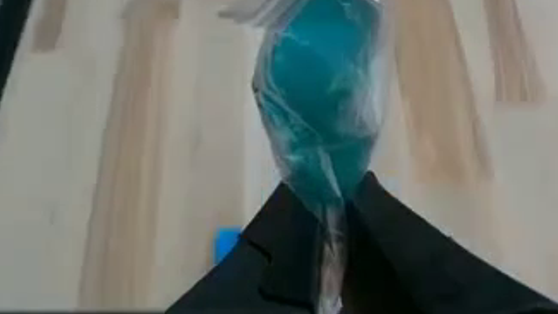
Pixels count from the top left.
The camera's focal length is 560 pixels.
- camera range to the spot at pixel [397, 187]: 29.3 cm
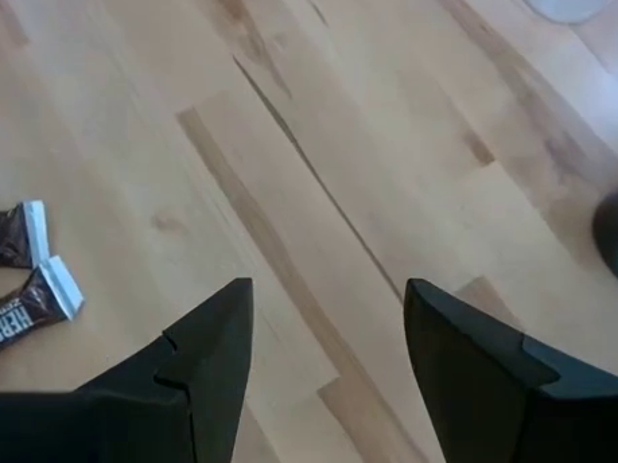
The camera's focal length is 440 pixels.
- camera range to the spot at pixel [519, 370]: 6.4 cm
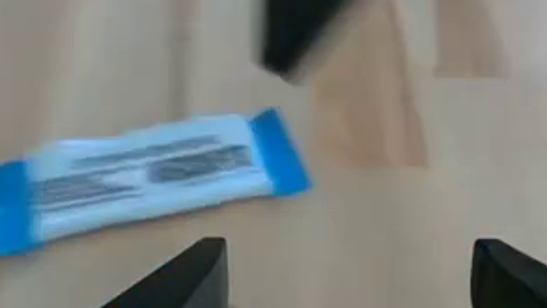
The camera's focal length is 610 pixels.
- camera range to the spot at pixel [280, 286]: 17.5 cm
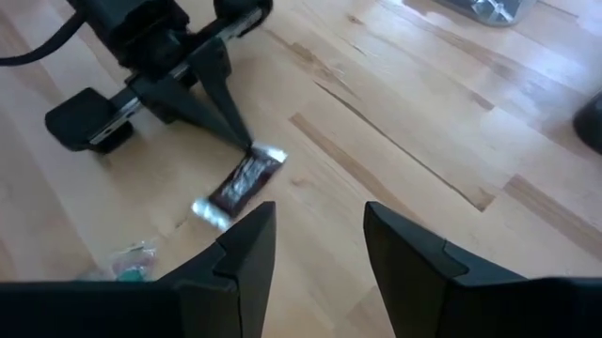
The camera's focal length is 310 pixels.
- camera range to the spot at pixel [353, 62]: 28.0 cm
